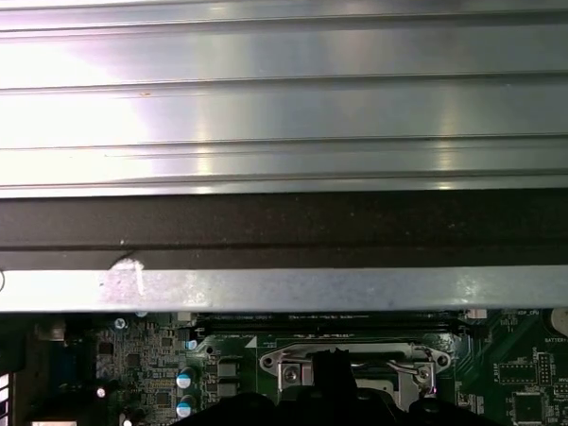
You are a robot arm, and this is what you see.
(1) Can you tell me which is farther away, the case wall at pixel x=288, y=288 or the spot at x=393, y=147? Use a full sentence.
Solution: Measured from the camera, the farther of the case wall at pixel x=288, y=288 and the spot at x=393, y=147 is the spot at x=393, y=147.
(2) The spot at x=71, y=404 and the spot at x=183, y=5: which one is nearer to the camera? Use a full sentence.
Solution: The nearer to the camera, of the spot at x=71, y=404 and the spot at x=183, y=5, is the spot at x=71, y=404.
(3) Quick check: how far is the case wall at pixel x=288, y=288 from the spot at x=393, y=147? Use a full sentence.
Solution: As the crow flies, the case wall at pixel x=288, y=288 to the spot at x=393, y=147 is 20.1 centimetres.
